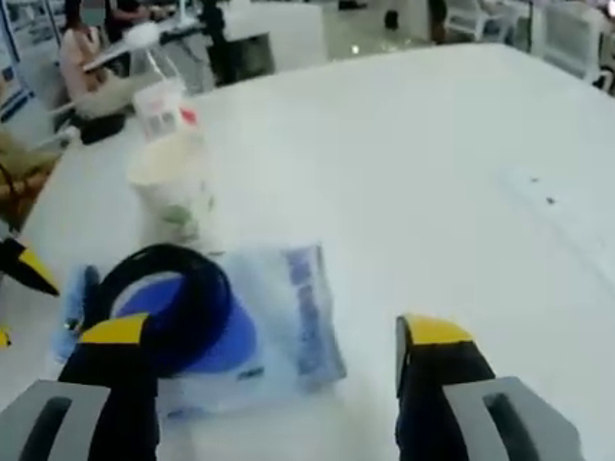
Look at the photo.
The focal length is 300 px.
What's the as-the-crow-flies distance from the spot at pixel (x=25, y=306) to the spot at pixel (x=361, y=16)? (in mm) Digits only. Answer: 5191
How far is the spot at pixel (x=335, y=381) from where the picture was taken? (in mm) Digits only. Answer: 163
Does the spot at pixel (x=39, y=50) lie beyond 900 mm of the camera? Return a boolean. Answer: True
Find the real distance, not the image one, between the spot at pixel (x=26, y=71) and the spot at pixel (x=313, y=292). (in mm) Digits only. Answer: 2974
Checking: how far is the spot at pixel (x=194, y=346) from the spot at pixel (x=335, y=381)? (in mm) Digits only. Answer: 87
Guess how far the spot at pixel (x=26, y=71) is from the lens. (in mm) Digits only. Answer: 1464
